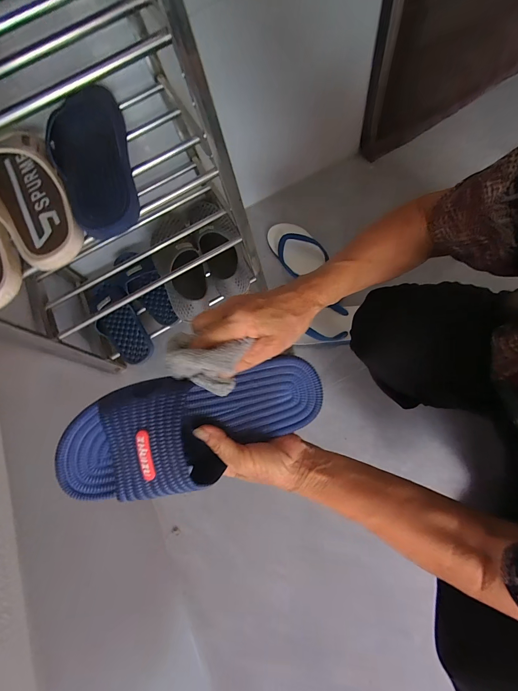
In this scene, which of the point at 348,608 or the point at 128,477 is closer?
the point at 128,477

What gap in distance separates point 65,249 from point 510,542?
1.779 feet

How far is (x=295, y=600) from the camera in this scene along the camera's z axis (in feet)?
1.856

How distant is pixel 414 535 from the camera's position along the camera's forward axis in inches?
10.95

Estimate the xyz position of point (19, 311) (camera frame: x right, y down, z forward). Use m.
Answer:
(-0.398, -0.059, 0.525)

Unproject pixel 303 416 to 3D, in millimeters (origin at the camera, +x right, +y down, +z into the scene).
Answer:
(48, 74, 326)

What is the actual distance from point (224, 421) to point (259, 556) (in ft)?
1.402

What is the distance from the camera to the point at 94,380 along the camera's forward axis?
2.160 feet

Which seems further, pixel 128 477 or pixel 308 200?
pixel 308 200

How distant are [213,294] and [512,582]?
0.679m

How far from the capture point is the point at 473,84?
785 millimetres

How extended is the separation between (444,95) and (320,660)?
1.275m

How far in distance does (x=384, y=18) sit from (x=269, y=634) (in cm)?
121.1

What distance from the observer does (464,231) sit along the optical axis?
27.1 cm

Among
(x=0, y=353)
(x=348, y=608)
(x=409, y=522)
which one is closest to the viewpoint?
(x=409, y=522)

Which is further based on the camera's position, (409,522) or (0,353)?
(0,353)

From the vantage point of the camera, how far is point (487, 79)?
0.789 metres

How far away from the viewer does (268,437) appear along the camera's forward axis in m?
0.323

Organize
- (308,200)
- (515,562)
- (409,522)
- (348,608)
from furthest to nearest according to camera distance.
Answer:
(308,200) > (348,608) > (409,522) > (515,562)

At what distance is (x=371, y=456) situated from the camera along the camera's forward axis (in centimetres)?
60.1

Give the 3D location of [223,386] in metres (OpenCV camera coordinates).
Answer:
(-0.032, 0.038, 0.289)

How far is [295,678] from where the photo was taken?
0.523m

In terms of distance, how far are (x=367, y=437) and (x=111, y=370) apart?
566 mm
